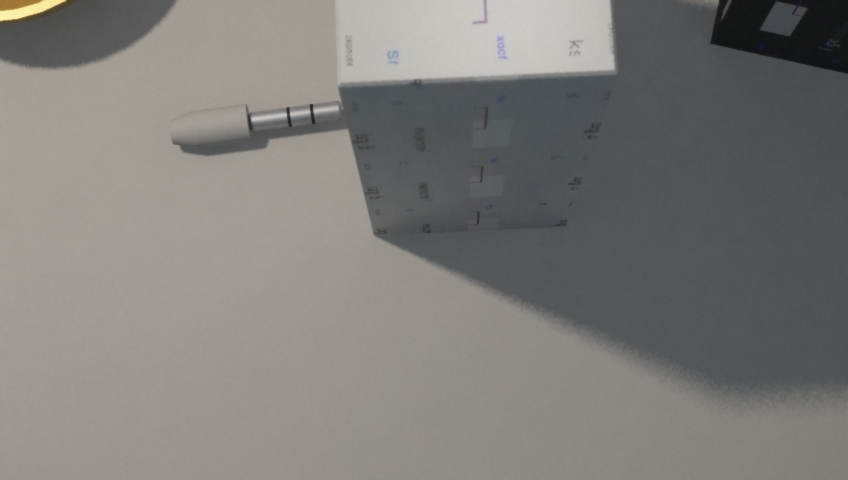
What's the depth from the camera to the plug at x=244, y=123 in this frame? Approximately 51.1cm
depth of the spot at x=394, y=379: Approximately 50.6cm
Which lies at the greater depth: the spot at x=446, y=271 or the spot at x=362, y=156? The spot at x=446, y=271
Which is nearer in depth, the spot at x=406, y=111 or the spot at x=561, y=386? The spot at x=406, y=111
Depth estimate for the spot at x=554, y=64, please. Approximately 35.1cm
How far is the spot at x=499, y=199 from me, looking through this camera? Approximately 47.0cm
